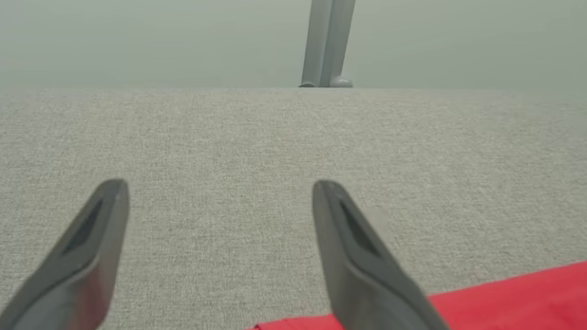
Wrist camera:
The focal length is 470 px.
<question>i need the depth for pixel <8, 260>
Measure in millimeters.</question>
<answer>214 mm.</answer>
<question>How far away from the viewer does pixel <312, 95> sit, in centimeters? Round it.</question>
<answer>40 cm.</answer>
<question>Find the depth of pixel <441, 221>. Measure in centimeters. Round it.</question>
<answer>28 cm.</answer>
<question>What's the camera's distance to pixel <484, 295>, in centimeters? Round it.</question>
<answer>23 cm.</answer>
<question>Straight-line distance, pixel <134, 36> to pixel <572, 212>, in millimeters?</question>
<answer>490 mm.</answer>
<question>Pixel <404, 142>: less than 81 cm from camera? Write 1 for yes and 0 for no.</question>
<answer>1</answer>
